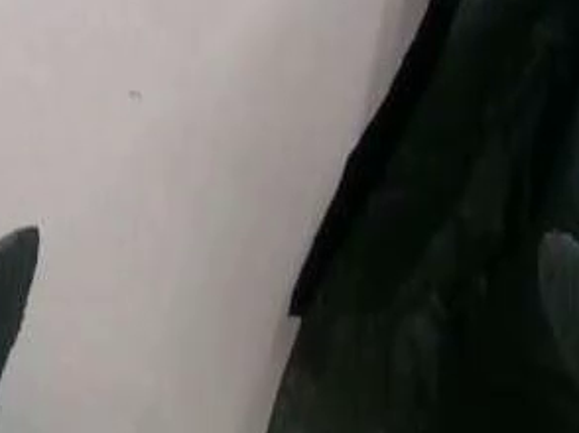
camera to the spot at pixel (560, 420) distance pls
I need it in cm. Roughly 52.2 centimeters from the viewpoint.
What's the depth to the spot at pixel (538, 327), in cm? Roughly 50.0 centimeters.
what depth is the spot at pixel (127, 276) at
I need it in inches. Close to 18.8 inches.
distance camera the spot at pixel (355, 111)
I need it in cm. Around 48.6 centimeters.
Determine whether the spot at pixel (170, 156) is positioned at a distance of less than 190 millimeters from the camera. No
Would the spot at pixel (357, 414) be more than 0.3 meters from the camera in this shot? Yes
